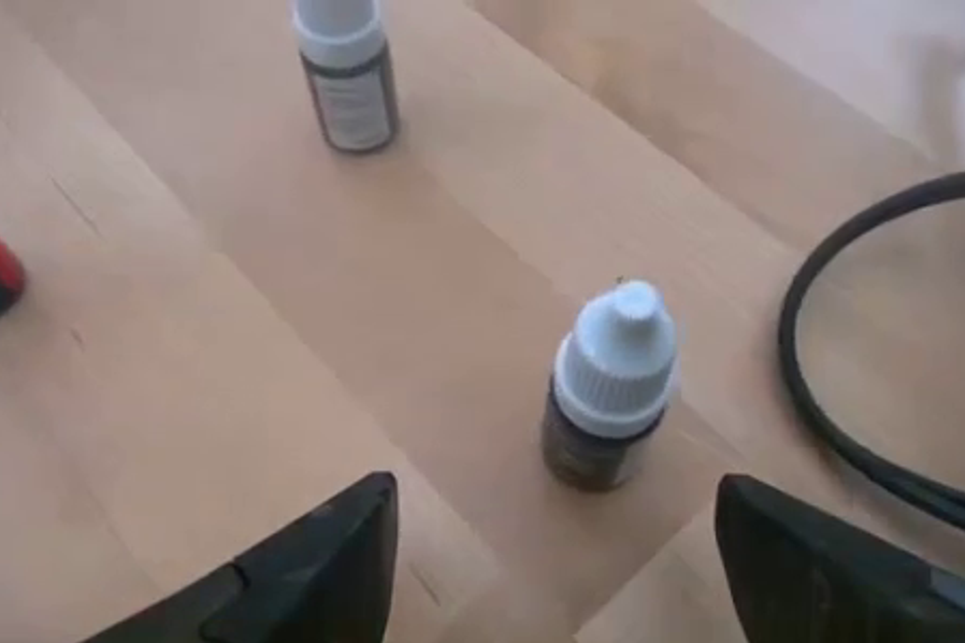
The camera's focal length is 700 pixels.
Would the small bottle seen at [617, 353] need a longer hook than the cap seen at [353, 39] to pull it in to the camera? No
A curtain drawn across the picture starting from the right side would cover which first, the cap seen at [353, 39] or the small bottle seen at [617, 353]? The small bottle
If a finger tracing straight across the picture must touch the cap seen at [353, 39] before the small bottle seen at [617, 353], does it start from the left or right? Left
